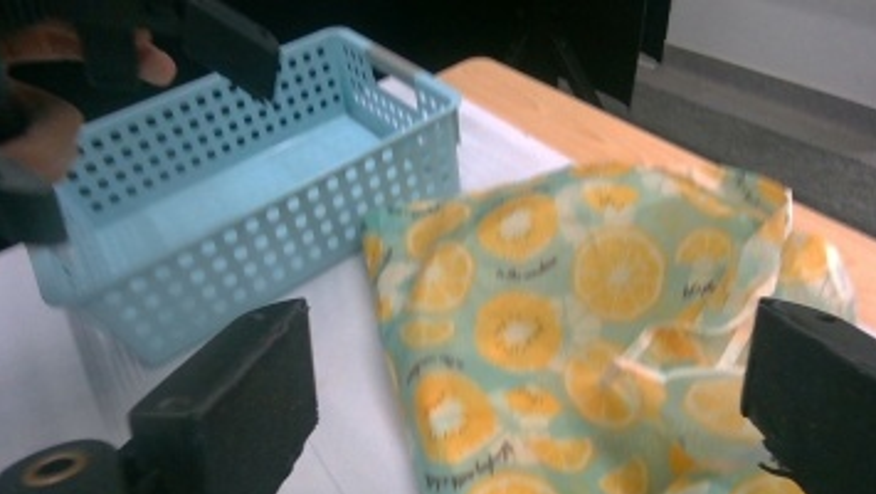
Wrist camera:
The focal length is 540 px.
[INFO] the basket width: 0.293 meters
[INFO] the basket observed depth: 0.487 meters
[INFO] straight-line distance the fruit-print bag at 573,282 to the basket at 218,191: 0.356 meters
